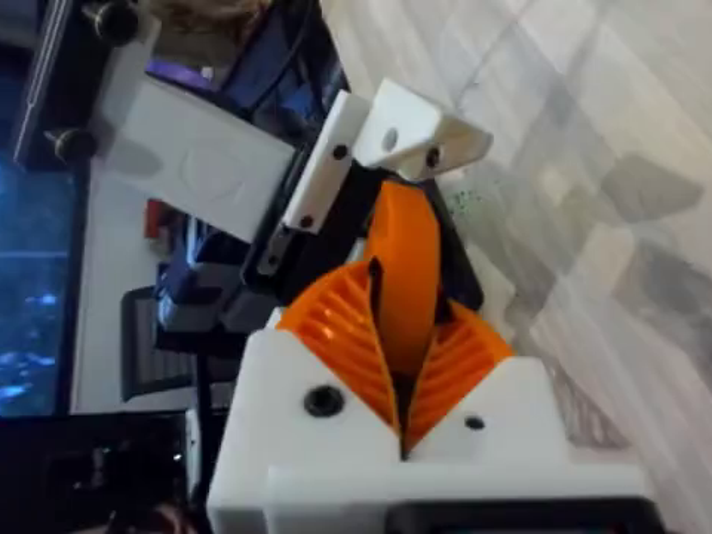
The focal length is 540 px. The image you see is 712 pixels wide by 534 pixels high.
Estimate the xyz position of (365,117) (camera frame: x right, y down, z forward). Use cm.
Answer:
(0.5, -6.9, 25.0)

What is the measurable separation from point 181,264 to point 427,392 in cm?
37.7

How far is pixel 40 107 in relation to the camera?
25.5cm

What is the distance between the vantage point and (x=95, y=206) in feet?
10.971

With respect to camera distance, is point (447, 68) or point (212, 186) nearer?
point (212, 186)

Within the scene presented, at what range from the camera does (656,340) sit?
11.50 inches

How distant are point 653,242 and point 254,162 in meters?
0.225

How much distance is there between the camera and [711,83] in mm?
275

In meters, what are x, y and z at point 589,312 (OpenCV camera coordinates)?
(0.148, 0.029, 0.334)

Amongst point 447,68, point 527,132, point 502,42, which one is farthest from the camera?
point 447,68

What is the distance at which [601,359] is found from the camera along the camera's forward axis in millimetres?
323

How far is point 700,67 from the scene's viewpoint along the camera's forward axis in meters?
0.281

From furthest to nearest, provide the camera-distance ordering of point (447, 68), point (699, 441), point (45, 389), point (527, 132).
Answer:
1. point (45, 389)
2. point (447, 68)
3. point (527, 132)
4. point (699, 441)

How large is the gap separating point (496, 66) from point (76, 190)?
134.53 inches

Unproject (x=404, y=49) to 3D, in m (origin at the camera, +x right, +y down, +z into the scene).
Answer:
(0.052, -0.233, 0.574)

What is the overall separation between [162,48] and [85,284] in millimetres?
2089

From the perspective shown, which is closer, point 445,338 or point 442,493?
point 442,493

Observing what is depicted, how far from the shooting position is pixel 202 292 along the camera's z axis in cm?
48.9

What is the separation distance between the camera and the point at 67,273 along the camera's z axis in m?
3.142

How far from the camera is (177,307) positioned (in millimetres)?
497

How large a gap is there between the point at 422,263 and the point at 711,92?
0.210 metres

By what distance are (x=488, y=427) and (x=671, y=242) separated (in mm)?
214
